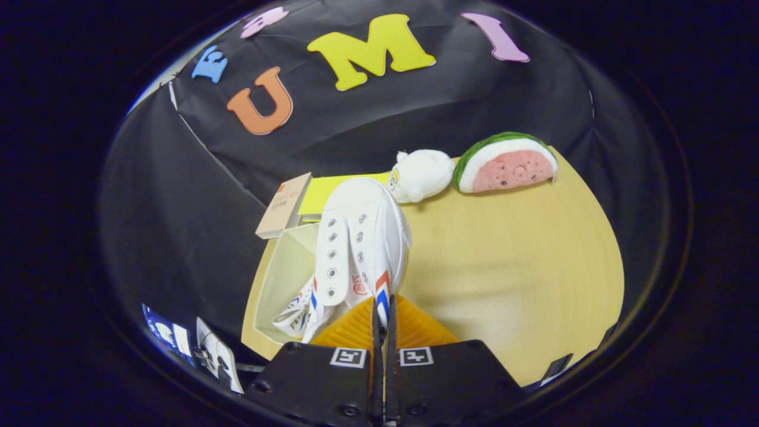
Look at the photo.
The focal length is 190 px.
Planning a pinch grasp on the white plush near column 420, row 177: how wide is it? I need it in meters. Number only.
0.167

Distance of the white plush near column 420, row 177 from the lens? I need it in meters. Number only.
0.452

